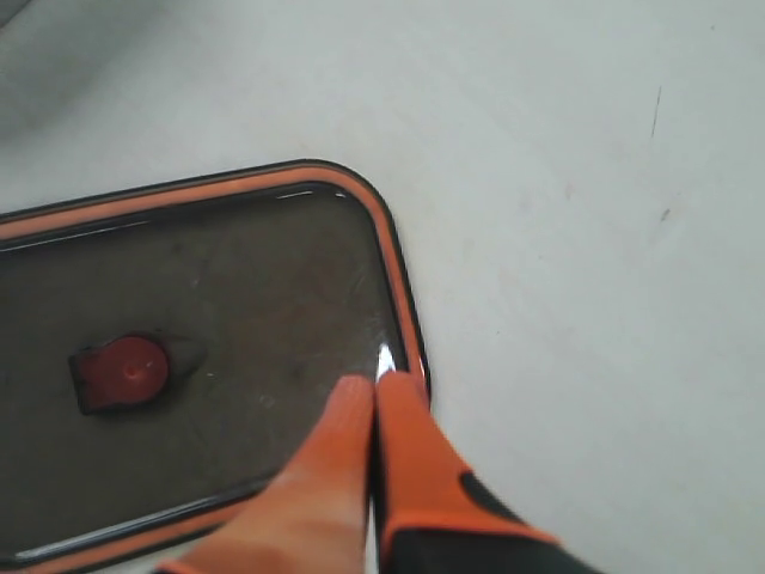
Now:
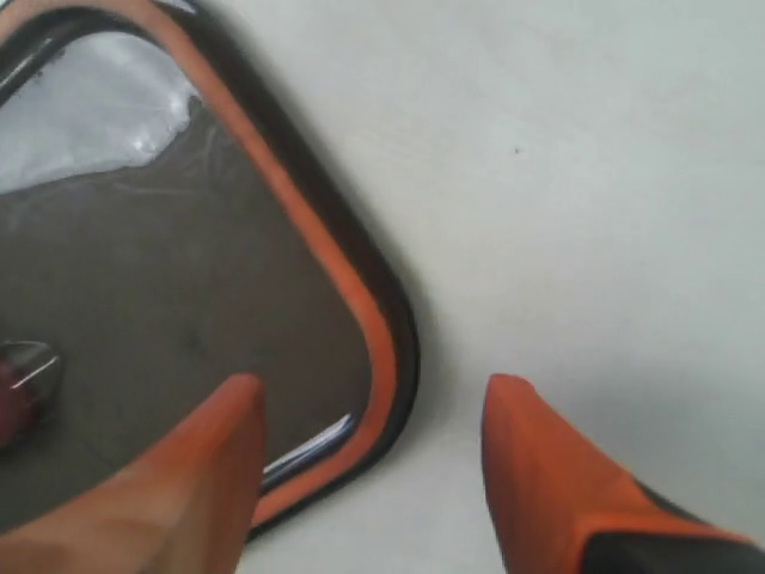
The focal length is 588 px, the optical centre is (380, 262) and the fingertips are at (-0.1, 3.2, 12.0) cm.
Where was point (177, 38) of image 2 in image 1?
[382, 221]
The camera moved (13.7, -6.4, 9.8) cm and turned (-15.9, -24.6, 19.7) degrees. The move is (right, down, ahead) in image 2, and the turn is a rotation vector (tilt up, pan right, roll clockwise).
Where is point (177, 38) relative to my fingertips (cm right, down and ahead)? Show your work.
Match in image 1: (382, 221)
Lens distortion: small
Corrected for the turn = (382, 221) rotated by (15.9, 24.6, -19.7) degrees = (608, -9)
Parallax in x = 608 - 177 = 431 px
Pixels from centre = 608 - 380 = 228 px
Depth = (focal length * move right - pixels from centre * move ahead) / parallax = (588 * 13.7 - 228 * 9.8) / 431 = (8055.6 - 2234.4) / 431 = 5821.2 / 431 = 13.5 cm
Right of the camera = (x - centre x) * depth / focal length = (177 - 380) * 13.5 / 588 = -4.7 cm
Down from the camera = (y - centre y) * depth / focal length = (38 - 262) * 13.5 / 588 = -5.1 cm
From the fingertips = (right, down, depth) - fingertips = (-4.7, -5.1, 13.5) - (-0.1, 3.2, 12.0) = (-4.6, -8.3, 1.5) cm
Would closing now pinch that exact spot? no
